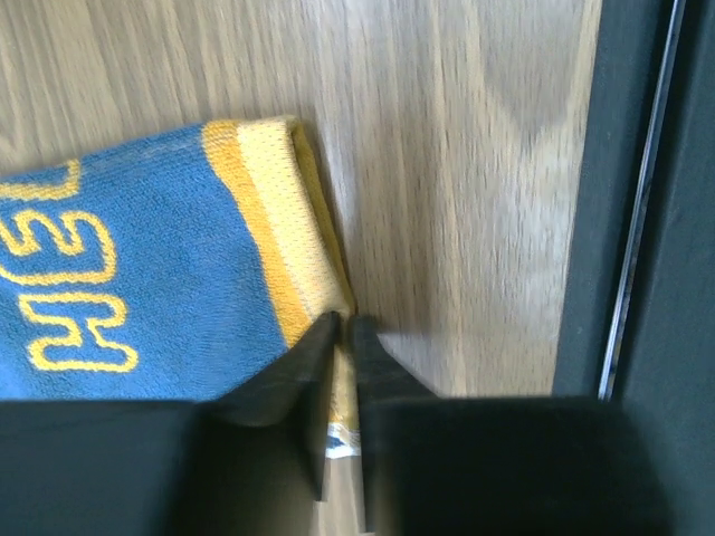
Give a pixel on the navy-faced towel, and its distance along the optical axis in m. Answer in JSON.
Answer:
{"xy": [134, 268], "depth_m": 0.148}

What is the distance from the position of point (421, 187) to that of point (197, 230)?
0.237ft

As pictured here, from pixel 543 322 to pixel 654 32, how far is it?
8.4 cm

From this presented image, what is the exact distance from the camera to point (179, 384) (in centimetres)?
16.7

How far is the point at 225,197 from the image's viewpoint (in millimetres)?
134

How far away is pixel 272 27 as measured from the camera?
4.82 inches

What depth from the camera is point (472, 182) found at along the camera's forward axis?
0.129 m

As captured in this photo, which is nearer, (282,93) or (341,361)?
(341,361)

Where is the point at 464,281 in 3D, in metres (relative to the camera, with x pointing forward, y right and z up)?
(0.141, 0.033, -0.002)

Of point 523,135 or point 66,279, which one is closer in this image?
point 523,135

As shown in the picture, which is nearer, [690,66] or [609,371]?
[690,66]

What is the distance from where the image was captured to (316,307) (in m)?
0.144

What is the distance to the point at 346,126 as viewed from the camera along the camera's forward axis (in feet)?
0.423

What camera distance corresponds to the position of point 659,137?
0.381 ft

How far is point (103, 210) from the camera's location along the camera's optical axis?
0.140 metres

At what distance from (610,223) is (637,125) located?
0.027 m

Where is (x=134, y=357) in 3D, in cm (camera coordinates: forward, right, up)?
(16.5, -8.6, -3.2)

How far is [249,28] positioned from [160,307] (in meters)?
0.095
